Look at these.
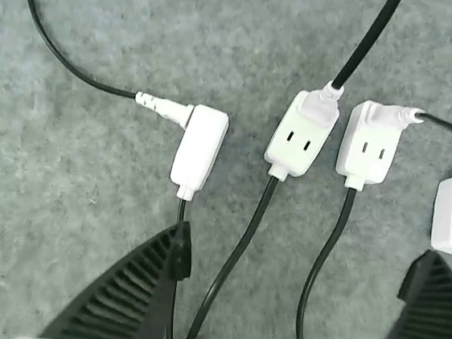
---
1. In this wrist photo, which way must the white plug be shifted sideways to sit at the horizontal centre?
left
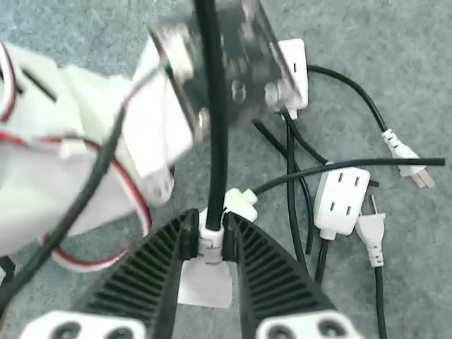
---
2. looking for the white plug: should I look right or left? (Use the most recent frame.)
right
